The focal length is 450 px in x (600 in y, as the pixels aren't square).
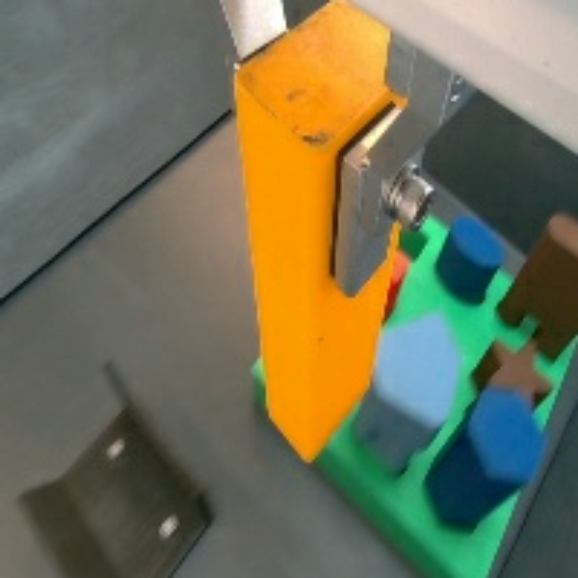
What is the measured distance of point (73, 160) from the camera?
1.687ft

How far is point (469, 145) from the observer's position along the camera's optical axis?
0.540 meters

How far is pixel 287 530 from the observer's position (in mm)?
398

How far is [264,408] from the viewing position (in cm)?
44.3

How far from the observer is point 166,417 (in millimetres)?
438

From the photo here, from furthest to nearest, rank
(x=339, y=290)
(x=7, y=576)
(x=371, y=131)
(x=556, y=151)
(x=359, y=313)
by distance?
1. (x=556, y=151)
2. (x=7, y=576)
3. (x=359, y=313)
4. (x=339, y=290)
5. (x=371, y=131)

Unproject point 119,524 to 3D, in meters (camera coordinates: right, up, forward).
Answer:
(-0.148, -0.155, 0.388)

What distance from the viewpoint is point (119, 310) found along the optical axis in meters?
0.485

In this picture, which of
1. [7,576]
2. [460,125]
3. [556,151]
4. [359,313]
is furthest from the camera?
[460,125]

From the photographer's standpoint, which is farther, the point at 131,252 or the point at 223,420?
the point at 131,252

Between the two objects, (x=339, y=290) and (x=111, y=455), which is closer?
(x=339, y=290)

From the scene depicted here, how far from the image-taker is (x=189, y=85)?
58.4cm

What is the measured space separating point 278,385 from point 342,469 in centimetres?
18.8

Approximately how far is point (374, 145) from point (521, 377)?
1.008 ft

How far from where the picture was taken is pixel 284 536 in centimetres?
39.6

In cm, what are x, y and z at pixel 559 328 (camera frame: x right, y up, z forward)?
(24.2, -2.6, 39.8)

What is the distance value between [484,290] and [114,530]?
0.376m

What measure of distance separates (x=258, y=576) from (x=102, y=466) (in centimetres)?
16.0

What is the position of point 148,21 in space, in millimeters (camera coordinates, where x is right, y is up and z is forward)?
(-171, 244, 556)

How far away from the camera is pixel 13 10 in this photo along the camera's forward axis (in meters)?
0.483

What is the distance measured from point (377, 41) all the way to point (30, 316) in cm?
46.5

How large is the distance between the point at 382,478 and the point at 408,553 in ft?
0.194
